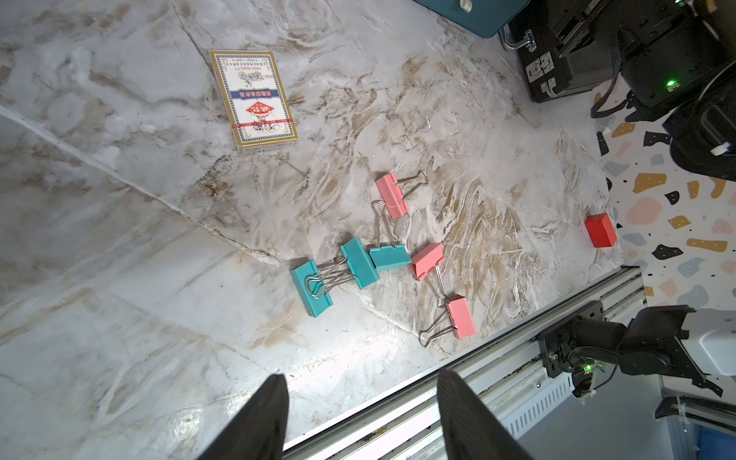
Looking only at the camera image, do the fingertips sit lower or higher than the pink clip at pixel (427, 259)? lower
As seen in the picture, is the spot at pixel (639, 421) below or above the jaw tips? below
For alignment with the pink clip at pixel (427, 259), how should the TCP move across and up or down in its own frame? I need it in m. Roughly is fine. right 0.08 metres, down 0.08 metres
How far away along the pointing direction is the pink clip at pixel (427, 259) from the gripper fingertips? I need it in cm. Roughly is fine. 22 centimetres
